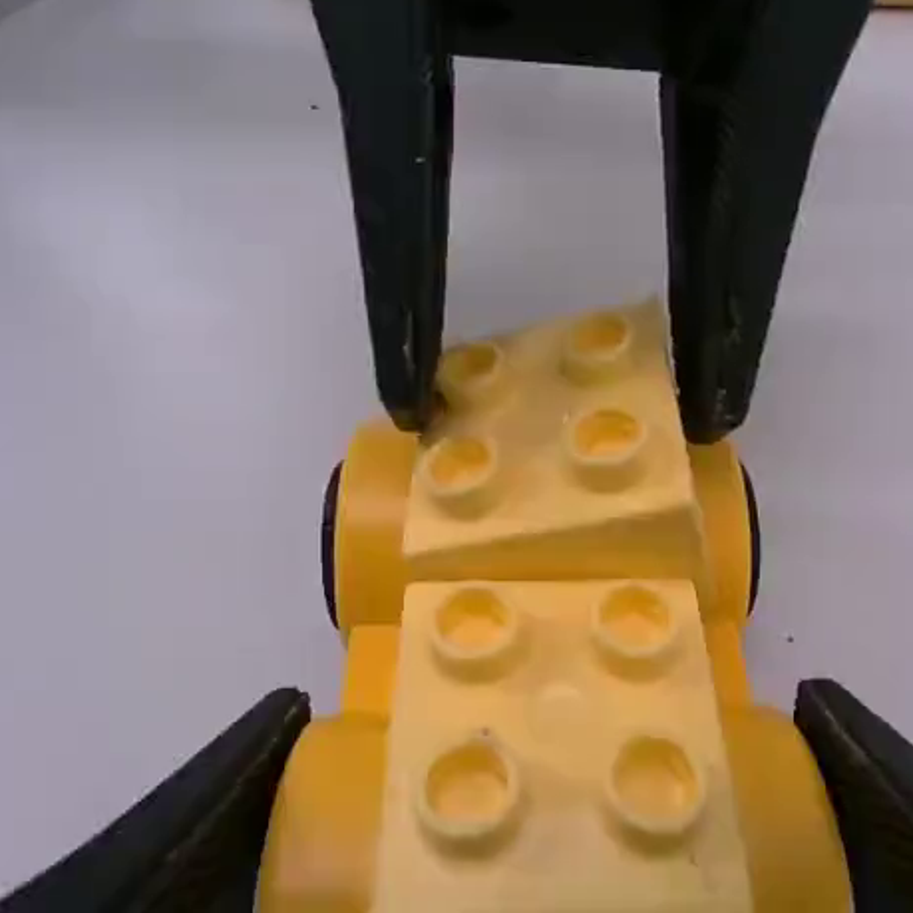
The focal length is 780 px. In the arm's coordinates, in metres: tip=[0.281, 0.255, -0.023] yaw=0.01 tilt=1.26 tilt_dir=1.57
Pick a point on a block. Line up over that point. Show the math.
Block: at (555, 730)
Going straight down, the gripper lands at: (563, 730)
Error right in the image: about -0.001 m
Error up in the image: about -0.010 m
Image right, in the arm's axes = (cos(yaw), sin(yaw)) = (cos(0.01), sin(0.01)) = (1.000, 0.010)
Image up, in the arm's axes = (-sin(yaw), cos(yaw)) = (-0.010, 1.000)
Move = error right * image right + error up * image up = -0.001 * (1.000, 0.010) + (-0.010) * (-0.010, 1.000) = (-0.001, -0.010) m
Goal = tip + move = (0.281, 0.255) + (-0.001, -0.010) = (0.280, 0.245) m
Length of the move = sqrt((-0.001)^2 + (-0.010)^2) = 0.010 m
Lined up before the move (within 0.02 m)? 0.010 < 0.02, so yes
